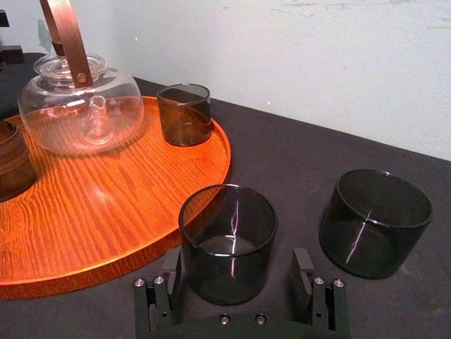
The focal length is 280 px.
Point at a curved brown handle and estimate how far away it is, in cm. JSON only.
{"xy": [58, 12], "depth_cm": 25.3}
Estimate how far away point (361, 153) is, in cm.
35.2
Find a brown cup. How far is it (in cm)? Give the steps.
Position in the image: (17, 176)
Edges: (17, 129), (17, 194)
Apparent span = 194 - 129 = 65 px
Physical span ≈ 6.5 cm
Depth = focal length × physical span / apparent span = 280 × 6.5 / 65 = 28.0 cm
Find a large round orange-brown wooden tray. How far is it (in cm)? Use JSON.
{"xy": [96, 217], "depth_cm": 25.6}
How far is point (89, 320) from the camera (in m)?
0.182
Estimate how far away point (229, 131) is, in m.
0.397
